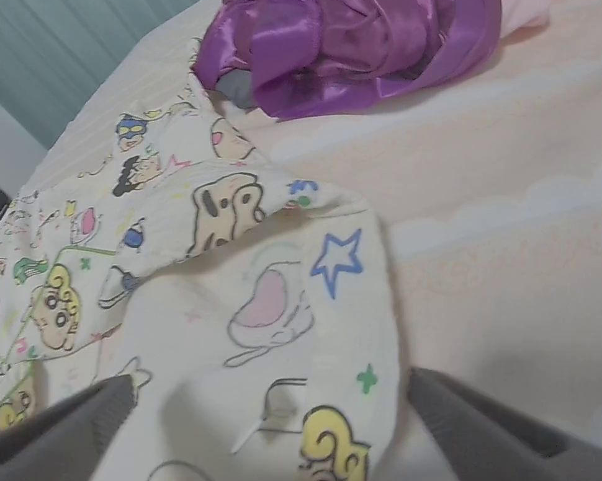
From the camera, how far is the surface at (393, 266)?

109 millimeters.

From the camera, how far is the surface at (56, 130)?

1648 millimeters.

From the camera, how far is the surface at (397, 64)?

150 millimeters.

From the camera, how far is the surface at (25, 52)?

1205 millimeters.

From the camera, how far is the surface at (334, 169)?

149 millimeters.

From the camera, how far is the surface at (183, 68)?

376 millimeters.

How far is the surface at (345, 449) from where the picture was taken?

81 millimeters.

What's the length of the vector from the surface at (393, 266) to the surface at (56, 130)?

2343 millimeters.

